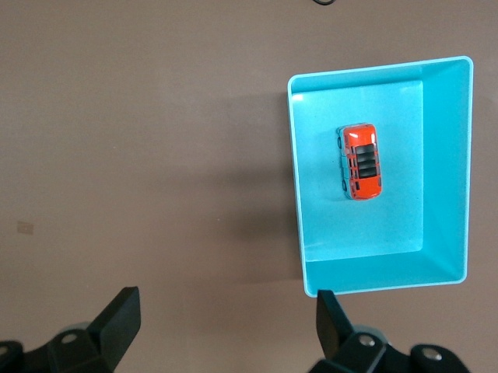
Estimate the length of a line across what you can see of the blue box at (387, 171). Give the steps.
Actual size ≈ 31.7 cm
Endpoints: (379, 67), (397, 288)
Size in the image = √((397 - 379)² + (288 - 67)²) = 222 px
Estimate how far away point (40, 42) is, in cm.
48.0
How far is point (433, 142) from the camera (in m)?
0.467
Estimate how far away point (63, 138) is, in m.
0.507
